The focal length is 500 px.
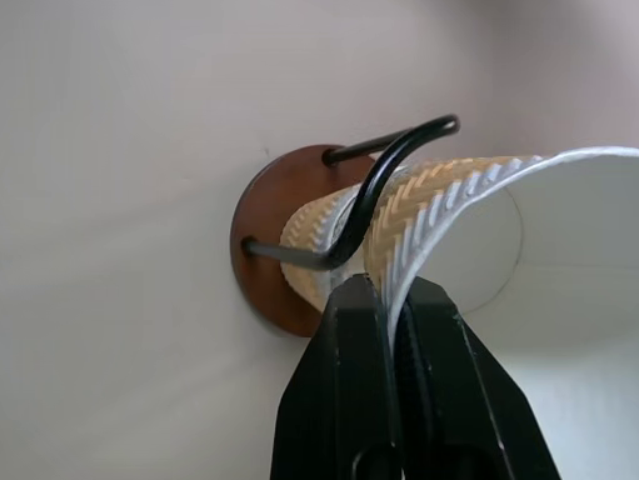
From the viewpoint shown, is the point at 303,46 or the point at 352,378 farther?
the point at 303,46

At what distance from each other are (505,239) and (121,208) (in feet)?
0.556

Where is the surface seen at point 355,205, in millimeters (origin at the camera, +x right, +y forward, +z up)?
(9, 126, 9)

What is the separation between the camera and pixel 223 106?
0.245 meters

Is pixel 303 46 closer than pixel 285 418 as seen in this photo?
No

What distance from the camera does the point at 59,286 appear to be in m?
0.220

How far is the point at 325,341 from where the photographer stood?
70 millimetres

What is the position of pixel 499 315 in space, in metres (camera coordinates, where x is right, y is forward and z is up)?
(0.054, 0.148, -0.023)

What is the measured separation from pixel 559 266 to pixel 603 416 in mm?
41

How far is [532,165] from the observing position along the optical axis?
0.254 ft

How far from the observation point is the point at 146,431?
244mm

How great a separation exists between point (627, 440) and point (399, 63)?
0.236 meters

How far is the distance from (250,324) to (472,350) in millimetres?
204

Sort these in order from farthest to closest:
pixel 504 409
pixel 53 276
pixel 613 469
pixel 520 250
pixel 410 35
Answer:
pixel 410 35 > pixel 53 276 > pixel 520 250 > pixel 613 469 > pixel 504 409

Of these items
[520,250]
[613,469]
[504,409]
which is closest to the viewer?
[504,409]

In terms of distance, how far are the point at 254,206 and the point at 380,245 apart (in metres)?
0.166

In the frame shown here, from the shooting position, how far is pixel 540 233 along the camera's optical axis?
0.134 metres

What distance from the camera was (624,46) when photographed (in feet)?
1.239

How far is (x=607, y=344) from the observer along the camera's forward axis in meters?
0.118

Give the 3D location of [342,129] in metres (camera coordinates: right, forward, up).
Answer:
(0.013, 0.272, 0.061)

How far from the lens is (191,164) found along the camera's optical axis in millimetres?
242

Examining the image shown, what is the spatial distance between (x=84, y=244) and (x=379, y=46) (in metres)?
0.189

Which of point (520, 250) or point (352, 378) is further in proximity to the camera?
point (520, 250)
